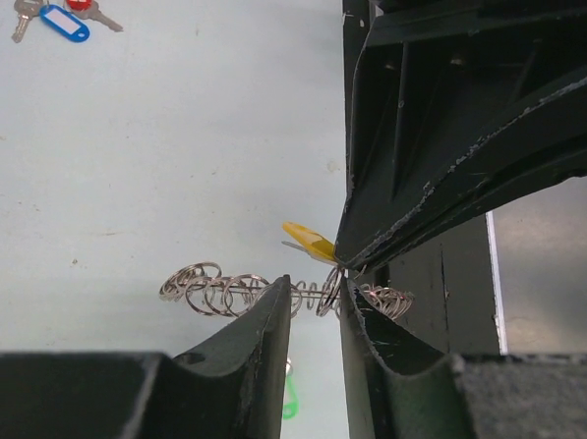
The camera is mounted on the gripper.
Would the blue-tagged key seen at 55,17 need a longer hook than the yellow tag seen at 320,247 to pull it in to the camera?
Yes
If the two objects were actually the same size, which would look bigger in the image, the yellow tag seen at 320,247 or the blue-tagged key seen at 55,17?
The yellow tag
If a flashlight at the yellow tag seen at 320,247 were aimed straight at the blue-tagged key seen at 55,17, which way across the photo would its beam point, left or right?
Left
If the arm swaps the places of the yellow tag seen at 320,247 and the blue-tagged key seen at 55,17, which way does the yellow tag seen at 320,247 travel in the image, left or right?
Left
